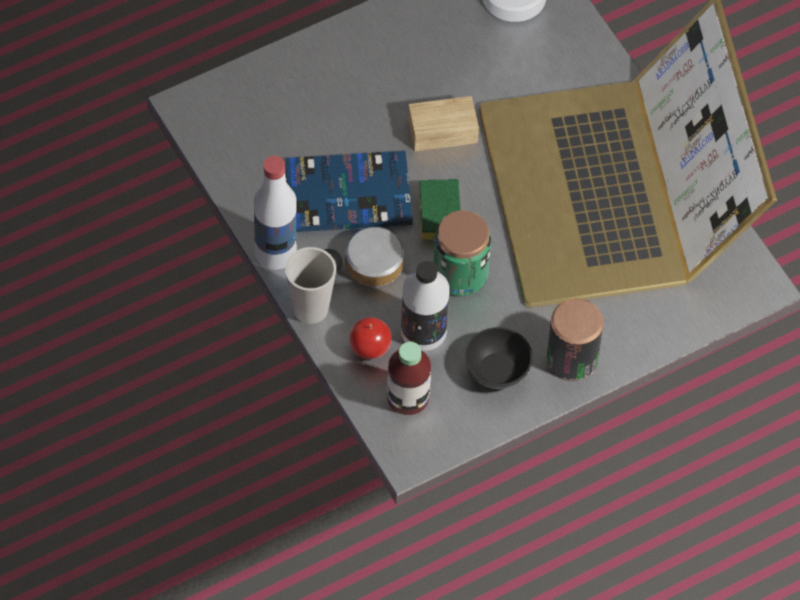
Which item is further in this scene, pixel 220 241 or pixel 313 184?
pixel 220 241

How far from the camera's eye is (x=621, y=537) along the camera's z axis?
6023 mm

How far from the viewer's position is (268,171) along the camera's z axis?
4989mm

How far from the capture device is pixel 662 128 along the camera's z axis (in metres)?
5.27

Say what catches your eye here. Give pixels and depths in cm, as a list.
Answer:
- cup (310, 283): 513.2 cm
- can (374, 256): 515.1 cm

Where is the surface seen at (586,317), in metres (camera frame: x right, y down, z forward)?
(0.262, 0.025, 5.019)

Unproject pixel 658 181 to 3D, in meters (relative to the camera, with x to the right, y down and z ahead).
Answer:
(0.380, -0.174, 5.256)

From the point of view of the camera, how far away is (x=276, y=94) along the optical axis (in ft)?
17.51

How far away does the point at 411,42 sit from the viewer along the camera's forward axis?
5.39 metres

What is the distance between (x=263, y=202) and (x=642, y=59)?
1.64 metres

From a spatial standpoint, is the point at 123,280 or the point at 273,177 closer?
the point at 273,177

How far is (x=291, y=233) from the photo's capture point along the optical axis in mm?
5115

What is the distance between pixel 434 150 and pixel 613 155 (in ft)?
0.87

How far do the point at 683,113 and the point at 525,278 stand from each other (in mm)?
342

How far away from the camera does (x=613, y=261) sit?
518.2cm

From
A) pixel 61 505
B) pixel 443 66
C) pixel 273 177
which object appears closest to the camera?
pixel 273 177

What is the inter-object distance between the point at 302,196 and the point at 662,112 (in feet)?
1.79

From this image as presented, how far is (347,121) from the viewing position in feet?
17.43
